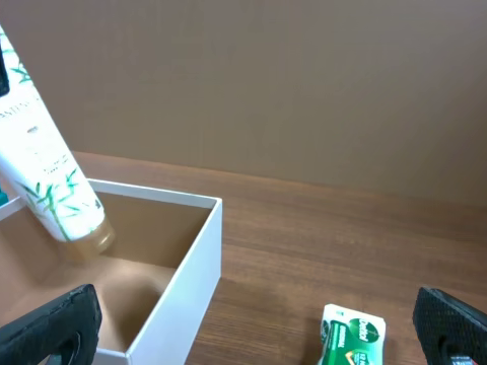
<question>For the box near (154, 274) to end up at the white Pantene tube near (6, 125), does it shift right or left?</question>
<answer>left</answer>
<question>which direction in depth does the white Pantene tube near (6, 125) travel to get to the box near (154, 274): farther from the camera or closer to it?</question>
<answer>farther</answer>
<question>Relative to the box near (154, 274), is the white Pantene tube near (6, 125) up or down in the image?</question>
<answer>up</answer>
